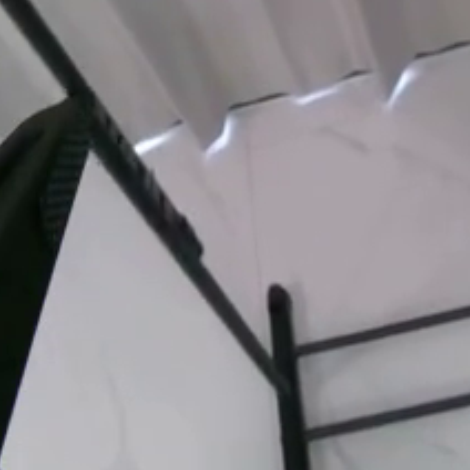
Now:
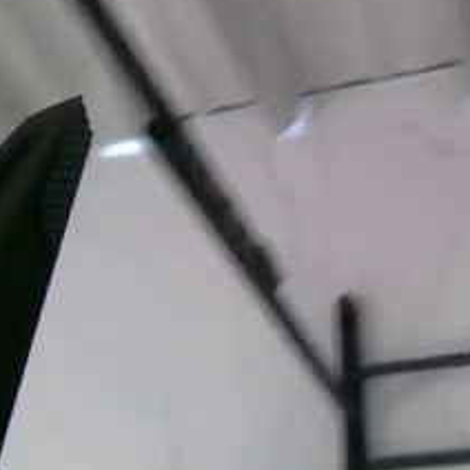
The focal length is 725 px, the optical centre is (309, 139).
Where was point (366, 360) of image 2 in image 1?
[299, 341]
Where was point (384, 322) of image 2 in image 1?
[313, 306]
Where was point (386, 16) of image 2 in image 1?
[299, 30]
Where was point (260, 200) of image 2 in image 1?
[194, 208]
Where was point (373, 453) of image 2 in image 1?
[309, 424]
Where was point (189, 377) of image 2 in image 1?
[134, 376]
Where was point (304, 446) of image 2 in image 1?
[245, 426]
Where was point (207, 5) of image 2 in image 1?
[132, 27]
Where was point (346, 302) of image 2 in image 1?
[277, 291]
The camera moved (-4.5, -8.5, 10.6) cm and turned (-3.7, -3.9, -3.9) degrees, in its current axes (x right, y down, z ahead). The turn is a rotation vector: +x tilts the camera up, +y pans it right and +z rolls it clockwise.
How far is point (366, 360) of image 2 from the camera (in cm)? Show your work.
In image 1: (299, 341)
Lens distortion: small
Corrected for the turn = (299, 341) rotated by (3.7, 3.9, 3.9) degrees = (336, 292)
Disparity in y = 292 - 360 = -68 px
Pixels from centre = 292 - 139 = 153 px
Depth = (focal length × move down - pixels from centre × move ahead) / disparity = (725 × (-8.5) - 153 × 10.6) / (-68) = (-6162.5 - 1621.8) / (-68) = -7784.3 / (-68) = 114.5 cm
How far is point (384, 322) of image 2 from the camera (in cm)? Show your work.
In image 1: (313, 306)
Lens distortion: small
Corrected for the turn = (313, 306) rotated by (3.7, 3.9, 3.9) degrees = (352, 259)
Disparity in y = 259 - 322 = -63 px
Pixels from centre = 259 - 139 = 120 px
Depth = (focal length × move down - pixels from centre × move ahead) / disparity = (725 × (-8.5) - 120 × 10.6) / (-63) = (-6162.5 - 1272) / (-63) = -7434.5 / (-63) = 118.0 cm
